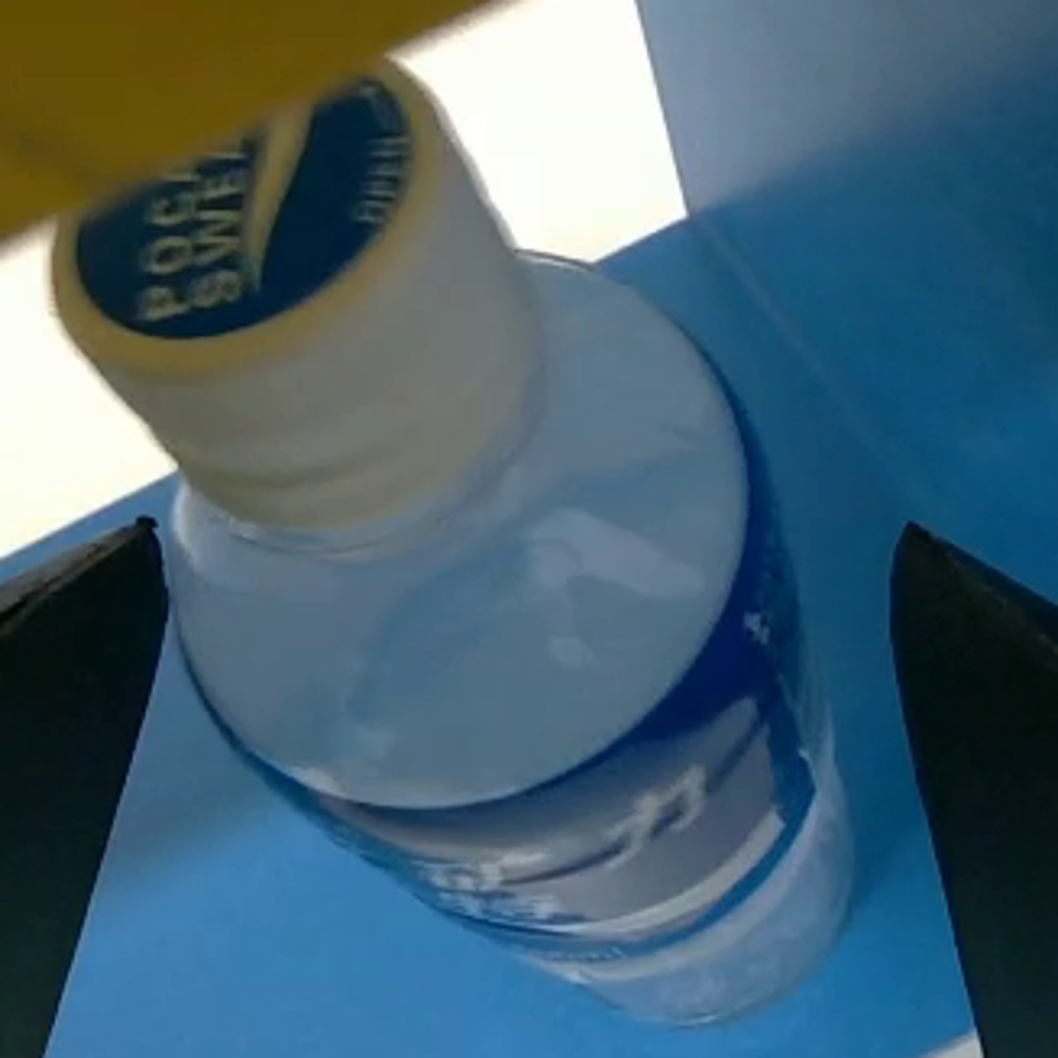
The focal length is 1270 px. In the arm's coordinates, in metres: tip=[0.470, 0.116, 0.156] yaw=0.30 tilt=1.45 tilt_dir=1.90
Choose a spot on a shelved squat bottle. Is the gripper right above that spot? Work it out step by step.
Shelved squat bottle: pixel (486, 609)
Going straight down, the gripper lands at: (521, 564)
Offset right in the picture ≈ 0.007 m (measured parallel to the ground, though from here the point appears left of the landing spot)
Offset up in the picture ≈ -0.019 m
Picture right, in the arm's axes = (cos(yaw), sin(yaw)) = (cos(0.30), sin(0.30)) = (0.955, 0.296)
Picture up, in the arm's axes = (-sin(yaw), cos(yaw)) = (-0.296, 0.955)
Move = offset right × picture right + offset up × picture up = 0.007 × (0.955, 0.296) + (-0.019) × (-0.296, 0.955) = (0.012, -0.016) m
Target = tip + move = (0.470, 0.116) + (0.012, -0.016) = (0.482, 0.100) m
Length of the move = √(0.012² + (-0.016)²) = 0.02000 m
Lined up (within 0.02 m)? 0.02000 ≥ 0.02, so no
